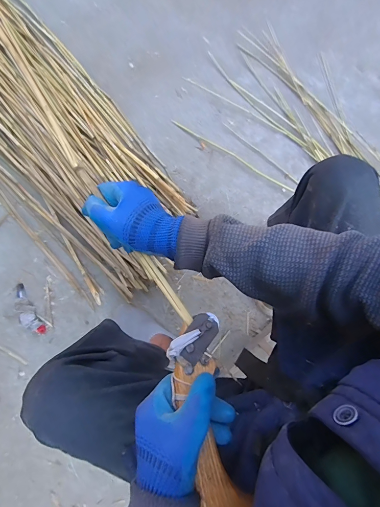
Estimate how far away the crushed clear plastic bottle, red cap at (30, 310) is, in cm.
86.4
